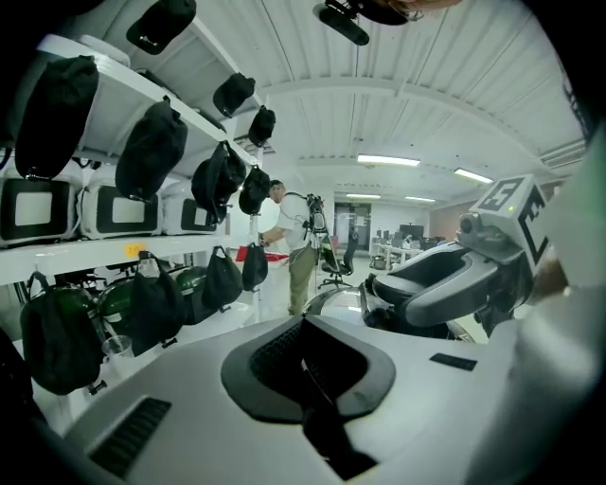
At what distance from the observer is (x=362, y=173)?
3.61 m

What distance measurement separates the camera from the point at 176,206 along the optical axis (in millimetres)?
493

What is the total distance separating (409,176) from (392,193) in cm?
80.2

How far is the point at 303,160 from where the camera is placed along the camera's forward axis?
3.23m

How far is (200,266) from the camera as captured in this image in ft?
2.19

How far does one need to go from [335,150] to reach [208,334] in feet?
11.39

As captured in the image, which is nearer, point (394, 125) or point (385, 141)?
point (394, 125)

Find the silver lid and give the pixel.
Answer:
(336,302)

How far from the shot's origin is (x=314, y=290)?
256.9cm

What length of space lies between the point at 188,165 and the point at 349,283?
120.28 inches

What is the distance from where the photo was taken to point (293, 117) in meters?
1.83

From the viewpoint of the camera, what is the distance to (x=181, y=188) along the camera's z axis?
1.674 feet

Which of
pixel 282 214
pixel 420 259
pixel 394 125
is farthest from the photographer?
pixel 394 125

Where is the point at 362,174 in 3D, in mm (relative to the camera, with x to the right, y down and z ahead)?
(1727, -1976, 3665)

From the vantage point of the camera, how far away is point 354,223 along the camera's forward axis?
13.985ft

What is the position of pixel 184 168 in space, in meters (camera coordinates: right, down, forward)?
(-0.699, -0.455, 0.656)

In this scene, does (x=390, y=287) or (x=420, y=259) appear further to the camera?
(x=420, y=259)

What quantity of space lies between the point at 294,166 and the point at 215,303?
3.55 m
